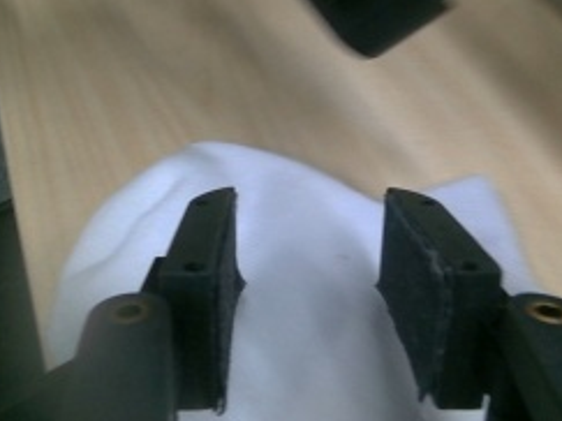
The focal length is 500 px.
Of point [493, 213] and the white sock at [311, 382], the one sitting further away is point [493, 213].
Of point [479, 170] and point [54, 40], the camera is farther from point [54, 40].
The image puts point [542, 121] at a depth of 15.4 cm.
From where the picture was taken, point [505, 345] is about 6.8 cm away.
The distance from the camera to point [65, 146] is 17.1 cm.
Point [63, 262] lies at roughly 15.0 cm from the camera.
Point [479, 170] and point [542, 121] are 2.6 cm apart.
The straight-line distance between the white sock at [311, 382] and point [65, 146] is 11.4 cm.
